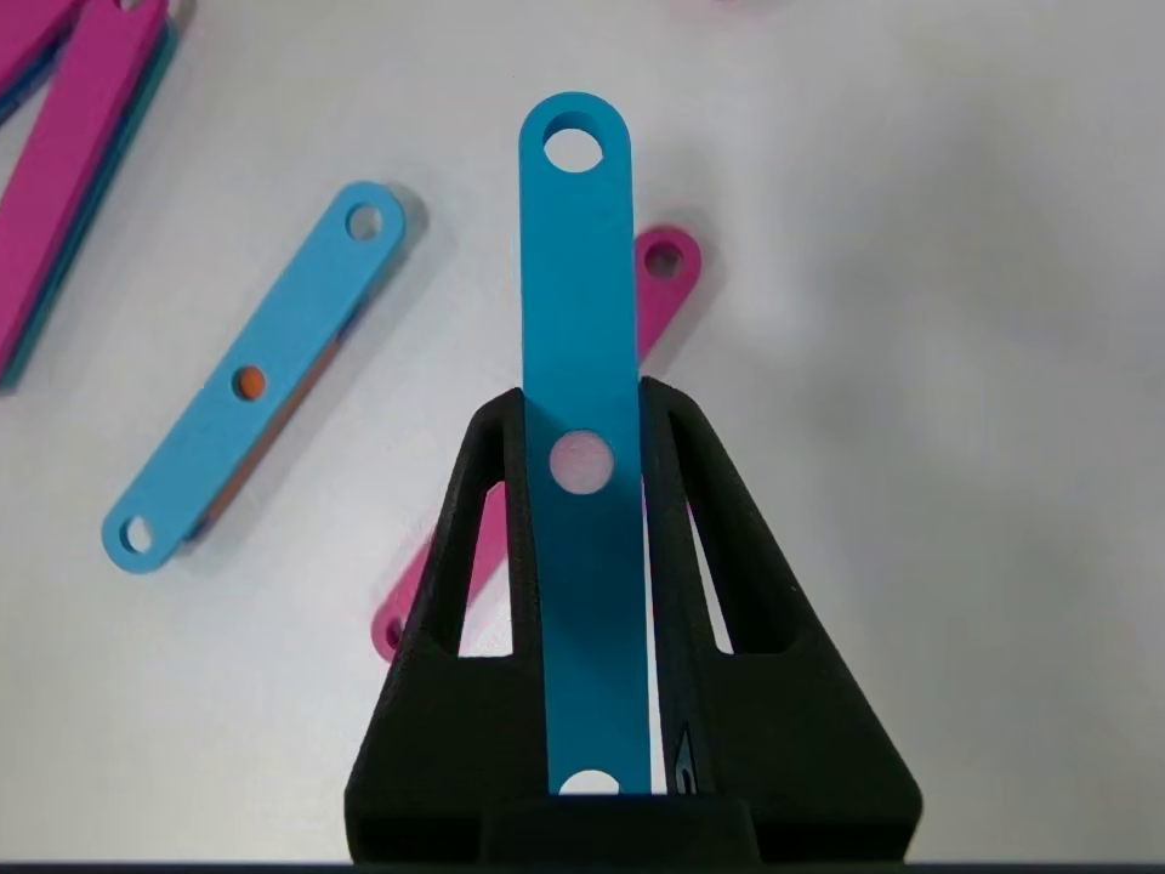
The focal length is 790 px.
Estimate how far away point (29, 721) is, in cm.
22.6
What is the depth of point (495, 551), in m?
0.20
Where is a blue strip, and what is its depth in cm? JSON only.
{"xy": [577, 204], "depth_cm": 12.7}
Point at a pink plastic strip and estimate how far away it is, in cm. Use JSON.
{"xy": [112, 40], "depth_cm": 20.4}
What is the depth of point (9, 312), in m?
0.21
